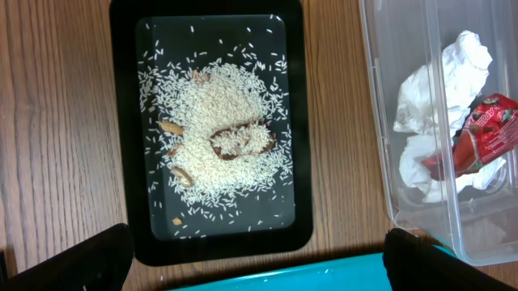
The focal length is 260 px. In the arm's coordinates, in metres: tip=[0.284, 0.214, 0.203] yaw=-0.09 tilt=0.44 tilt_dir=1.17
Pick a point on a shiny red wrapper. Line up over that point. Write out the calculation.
Shiny red wrapper: pixel (488, 138)
Going straight down, the gripper lands at: (233, 169)
Error right in the picture ≈ 0.293 m
Error up in the picture ≈ 0.039 m
Picture right, in the arm's axes = (cos(yaw), sin(yaw)) = (cos(-0.09), sin(-0.09)) = (0.996, -0.090)
Picture up, in the arm's axes = (-sin(yaw), cos(yaw)) = (0.090, 0.996)
Move = error right × picture right + error up × picture up = 0.293 × (0.996, -0.090) + 0.039 × (0.090, 0.996) = (0.295, 0.012) m
New position = tip + move = (0.284, 0.214) + (0.295, 0.012) = (0.579, 0.226) m
Length of the move = √(0.295² + 0.012²) = 0.295 m
Lined up to begin with (within 0.02 m)? 0.295 ≥ 0.02, so no
